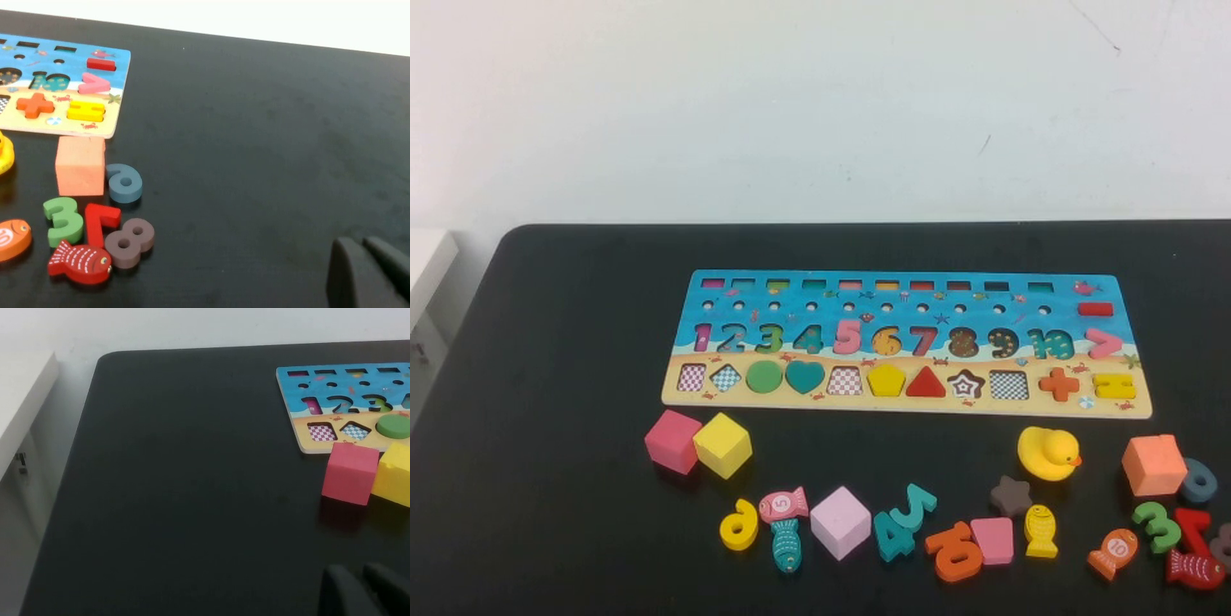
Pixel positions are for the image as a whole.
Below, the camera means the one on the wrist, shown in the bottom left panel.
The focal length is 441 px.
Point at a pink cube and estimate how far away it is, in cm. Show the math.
Location: (349, 473)
Edges: (344, 500), (357, 445)
Span in the image = √((357 - 344)² + (500 - 445)²) = 57 px
Real span ≈ 5.1 cm
Distance = focal length · real span / span in the image = 441 · 5.1 / 57 = 39.5 cm
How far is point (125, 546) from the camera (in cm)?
36.1
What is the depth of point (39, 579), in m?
0.337
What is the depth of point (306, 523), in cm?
37.8
